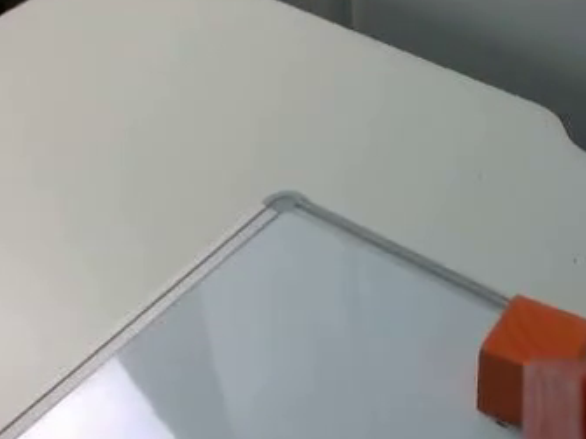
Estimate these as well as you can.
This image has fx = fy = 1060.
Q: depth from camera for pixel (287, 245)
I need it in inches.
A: 28.6 inches
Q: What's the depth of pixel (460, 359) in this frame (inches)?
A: 24.9 inches
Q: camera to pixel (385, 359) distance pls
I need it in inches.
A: 25.2 inches
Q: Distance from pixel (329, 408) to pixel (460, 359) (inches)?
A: 3.4 inches
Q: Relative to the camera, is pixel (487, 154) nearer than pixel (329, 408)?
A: no
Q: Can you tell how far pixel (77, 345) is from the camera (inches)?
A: 26.8 inches
